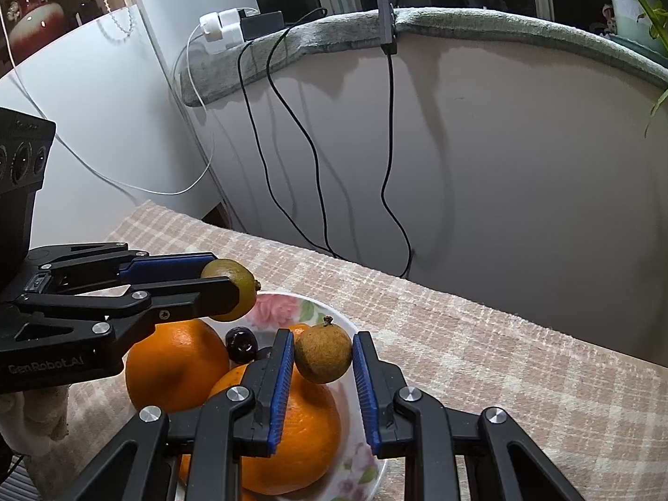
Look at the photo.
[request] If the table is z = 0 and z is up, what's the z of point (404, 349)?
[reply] Approx. 0.0 cm
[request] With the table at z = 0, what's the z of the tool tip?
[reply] Approx. 6.4 cm
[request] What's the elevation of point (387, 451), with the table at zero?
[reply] Approx. 9.6 cm
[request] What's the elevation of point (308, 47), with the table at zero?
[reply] Approx. 16.4 cm
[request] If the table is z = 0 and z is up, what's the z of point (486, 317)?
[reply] Approx. 0.0 cm
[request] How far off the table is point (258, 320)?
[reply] Approx. 2.3 cm
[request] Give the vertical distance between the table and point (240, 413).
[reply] Approx. 10.7 cm
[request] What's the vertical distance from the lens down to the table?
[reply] Approx. 18.0 cm
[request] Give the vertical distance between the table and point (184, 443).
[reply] Approx. 11.2 cm
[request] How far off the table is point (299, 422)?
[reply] Approx. 5.8 cm
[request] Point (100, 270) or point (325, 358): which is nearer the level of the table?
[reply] Point (325, 358)
